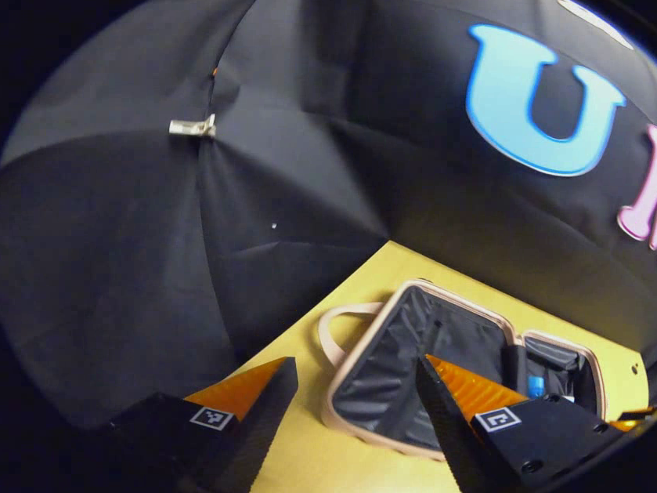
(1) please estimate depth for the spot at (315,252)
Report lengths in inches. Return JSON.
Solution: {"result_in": 26.9}
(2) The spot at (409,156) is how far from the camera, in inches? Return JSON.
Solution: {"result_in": 18.2}
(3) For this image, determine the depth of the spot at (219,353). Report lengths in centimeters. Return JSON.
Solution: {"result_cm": 57.4}
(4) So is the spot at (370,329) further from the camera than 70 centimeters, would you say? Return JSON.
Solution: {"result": false}
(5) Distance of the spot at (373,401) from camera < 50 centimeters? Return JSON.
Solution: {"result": true}
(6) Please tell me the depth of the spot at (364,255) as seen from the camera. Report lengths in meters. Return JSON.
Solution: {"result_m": 0.706}
